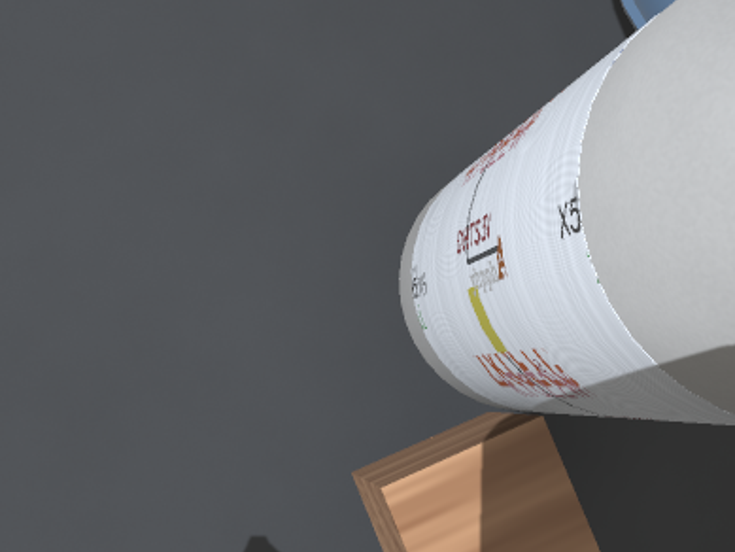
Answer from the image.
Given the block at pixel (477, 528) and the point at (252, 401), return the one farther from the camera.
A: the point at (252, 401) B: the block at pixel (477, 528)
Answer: A
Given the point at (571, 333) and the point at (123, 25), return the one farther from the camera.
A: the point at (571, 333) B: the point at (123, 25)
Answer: B
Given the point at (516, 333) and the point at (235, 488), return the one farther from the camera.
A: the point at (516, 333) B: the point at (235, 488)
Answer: B
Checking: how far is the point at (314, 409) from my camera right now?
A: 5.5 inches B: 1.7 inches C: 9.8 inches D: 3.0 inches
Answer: C
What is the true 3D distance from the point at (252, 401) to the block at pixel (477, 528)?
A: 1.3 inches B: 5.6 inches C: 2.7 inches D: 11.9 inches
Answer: C
